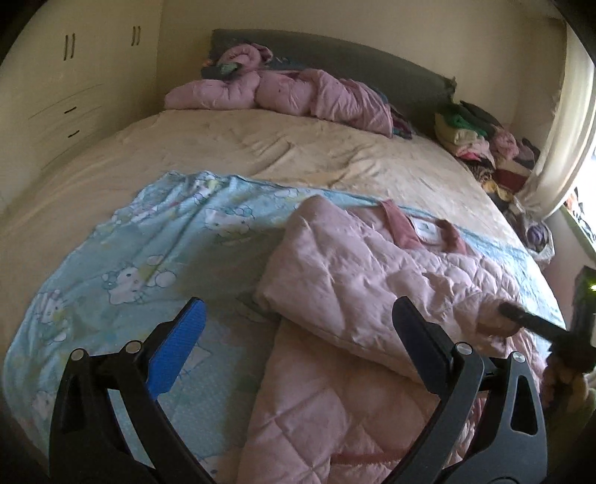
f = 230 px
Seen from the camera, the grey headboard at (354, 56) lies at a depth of 53.9 in.
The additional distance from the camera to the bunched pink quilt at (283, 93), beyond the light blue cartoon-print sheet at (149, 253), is 29.4 in.
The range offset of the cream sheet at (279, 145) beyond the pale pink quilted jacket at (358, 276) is 20.0 in.
